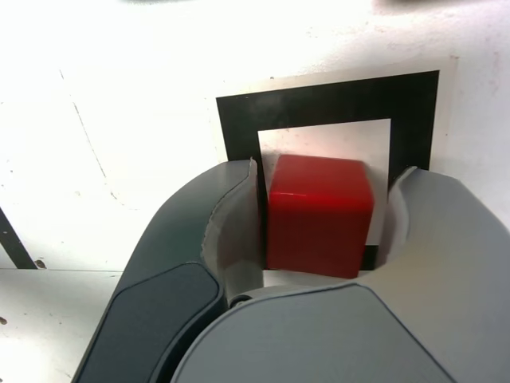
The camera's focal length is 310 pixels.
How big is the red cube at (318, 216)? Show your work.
Real size ≈ 5.3 cm
Opposite edges: (312, 272), (326, 158)
Size in the image = √((326 − 312)² + (272 − 158)²) = 115 px
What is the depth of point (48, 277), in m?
0.239
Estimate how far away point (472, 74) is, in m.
0.126
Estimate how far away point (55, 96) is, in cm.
16.5
